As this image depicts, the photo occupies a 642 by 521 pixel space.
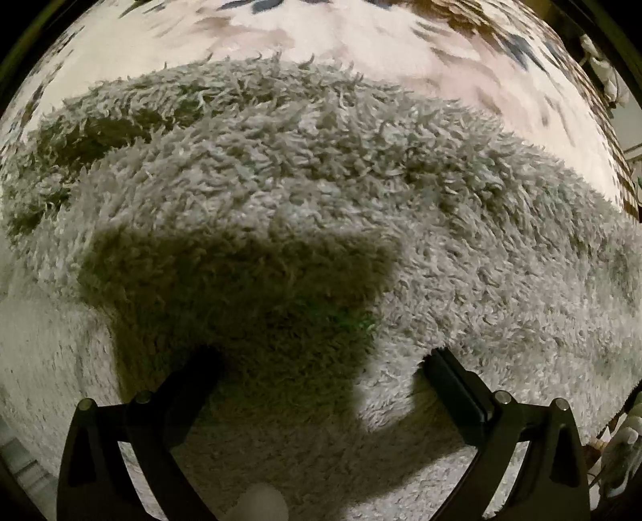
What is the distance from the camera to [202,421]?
0.088 meters

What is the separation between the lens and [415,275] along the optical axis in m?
0.086

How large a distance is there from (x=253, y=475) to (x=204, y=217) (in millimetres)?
127

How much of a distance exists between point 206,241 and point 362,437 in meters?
0.107

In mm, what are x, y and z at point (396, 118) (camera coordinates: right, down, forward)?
(26, -53, 70)

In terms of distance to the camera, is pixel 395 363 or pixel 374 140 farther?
pixel 395 363

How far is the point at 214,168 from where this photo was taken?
0.223 feet

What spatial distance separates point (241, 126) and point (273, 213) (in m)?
0.032

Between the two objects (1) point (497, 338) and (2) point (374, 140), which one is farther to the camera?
(1) point (497, 338)

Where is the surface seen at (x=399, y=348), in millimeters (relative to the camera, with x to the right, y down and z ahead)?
(30, 30, 91)

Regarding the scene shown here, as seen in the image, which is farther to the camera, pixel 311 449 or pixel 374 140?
pixel 311 449

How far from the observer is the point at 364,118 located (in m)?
0.069

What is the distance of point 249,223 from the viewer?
2.92 inches

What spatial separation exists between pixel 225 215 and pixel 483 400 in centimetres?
10.5

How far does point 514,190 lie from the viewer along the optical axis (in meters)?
0.082

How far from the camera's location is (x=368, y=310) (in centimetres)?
8.7

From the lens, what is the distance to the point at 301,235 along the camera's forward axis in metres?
0.077

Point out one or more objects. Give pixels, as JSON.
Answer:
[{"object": "patterned bed cover", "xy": [361, 36]}]
